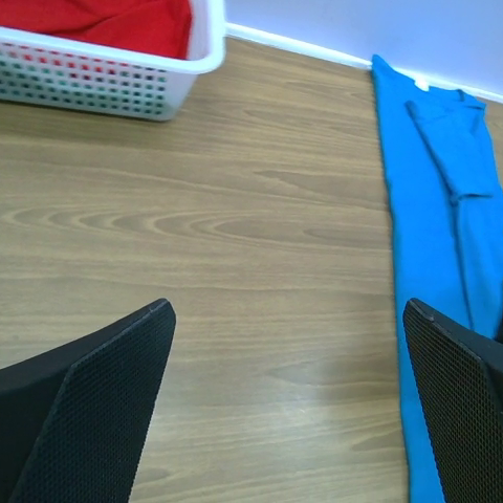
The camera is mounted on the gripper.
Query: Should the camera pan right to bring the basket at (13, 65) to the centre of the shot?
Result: no
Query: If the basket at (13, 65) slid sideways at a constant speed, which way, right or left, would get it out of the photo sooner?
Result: left
